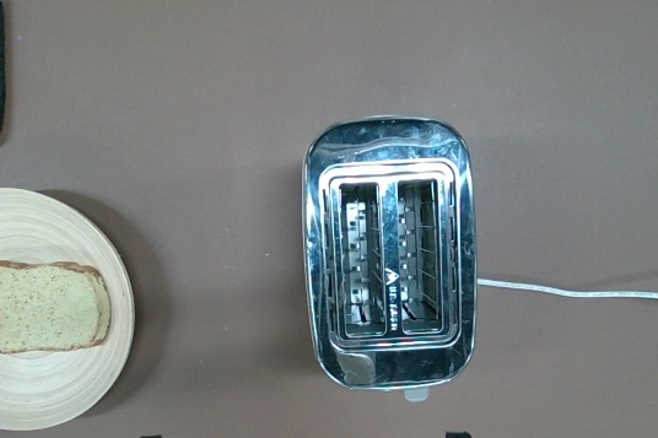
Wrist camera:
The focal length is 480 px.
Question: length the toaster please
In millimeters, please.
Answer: 248 mm

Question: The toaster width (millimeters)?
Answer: 155 mm

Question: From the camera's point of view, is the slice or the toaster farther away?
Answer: The slice

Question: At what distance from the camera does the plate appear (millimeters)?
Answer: 608 mm

